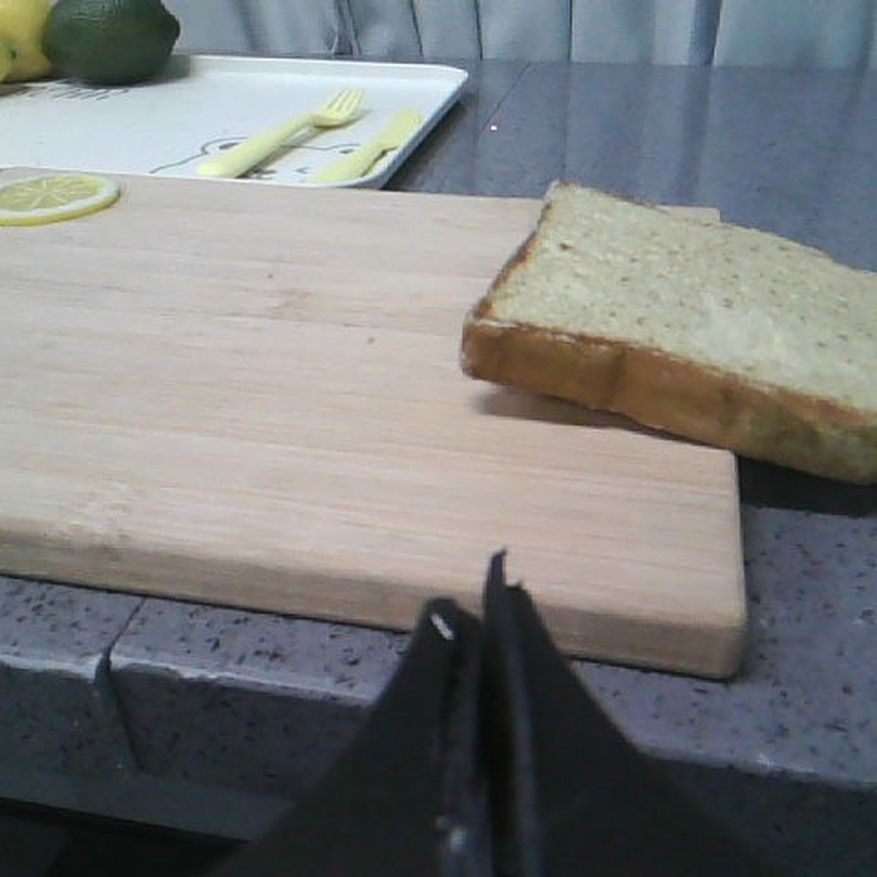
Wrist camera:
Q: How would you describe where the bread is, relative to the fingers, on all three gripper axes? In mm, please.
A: right: 66 millimetres, up: 7 millimetres and forward: 138 millimetres
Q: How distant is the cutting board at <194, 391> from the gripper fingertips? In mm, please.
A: around 165 millimetres
